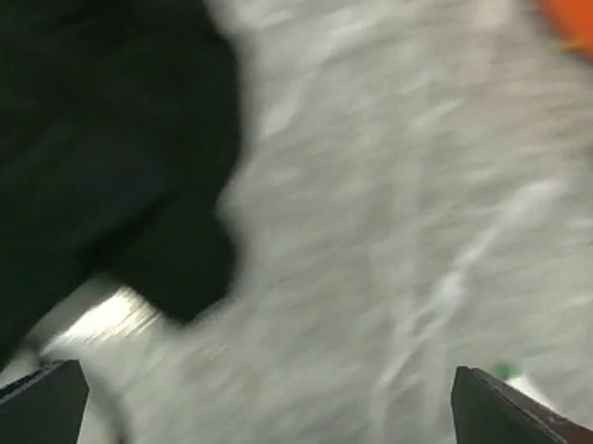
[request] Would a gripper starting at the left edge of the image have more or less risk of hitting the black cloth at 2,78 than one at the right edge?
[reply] more
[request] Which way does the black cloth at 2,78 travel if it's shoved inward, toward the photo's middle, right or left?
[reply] right
